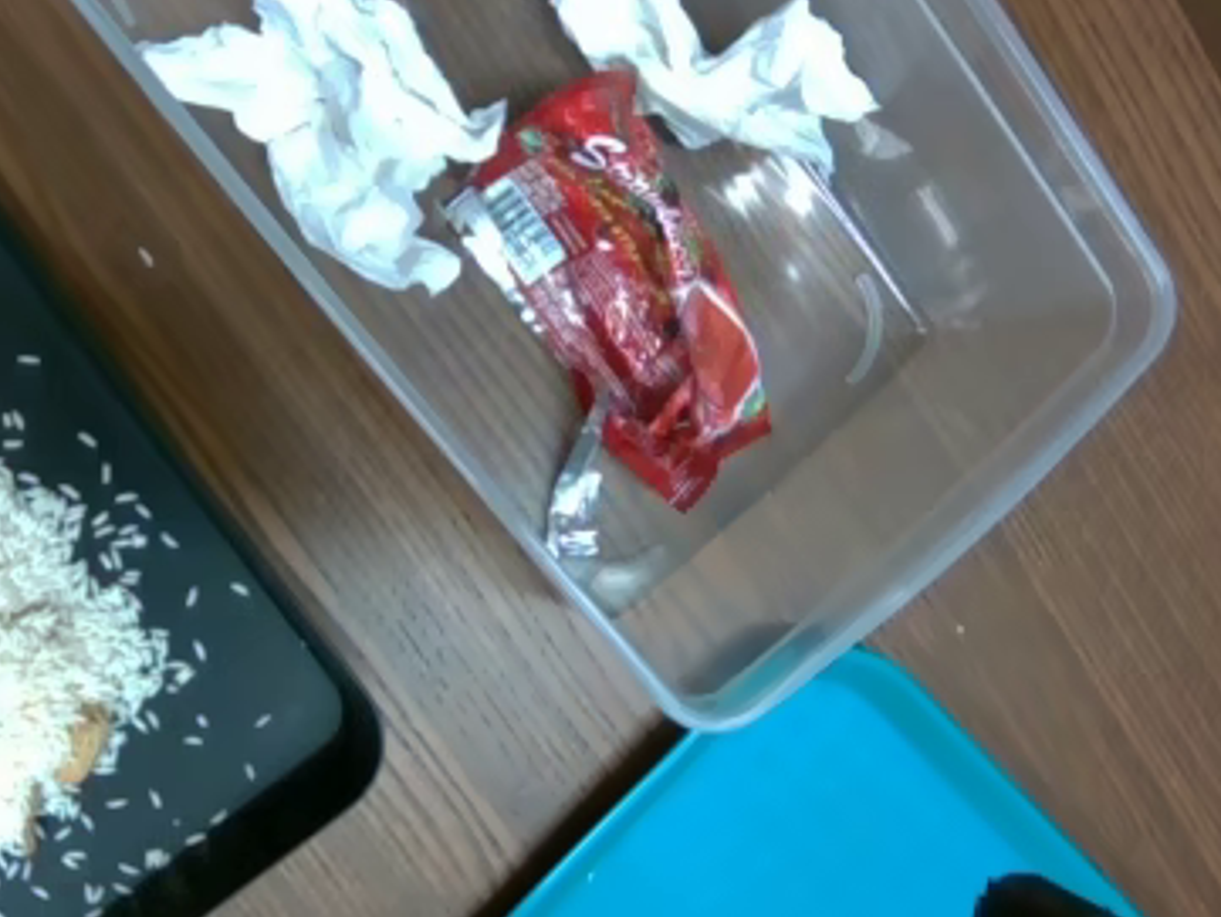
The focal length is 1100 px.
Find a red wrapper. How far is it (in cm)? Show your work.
Location: (576, 221)
Endpoints: (528, 116), (709, 479)
Size in the image = sqrt((709 - 528)**2 + (479 - 116)**2) = 406 px
True size ~ 12.7 cm
Depth = focal length * true size / size in the image = 1100 * 12.7 / 406 = 34.4 cm
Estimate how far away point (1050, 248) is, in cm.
31.7
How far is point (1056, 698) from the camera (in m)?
0.42
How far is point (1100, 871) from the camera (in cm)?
42.3
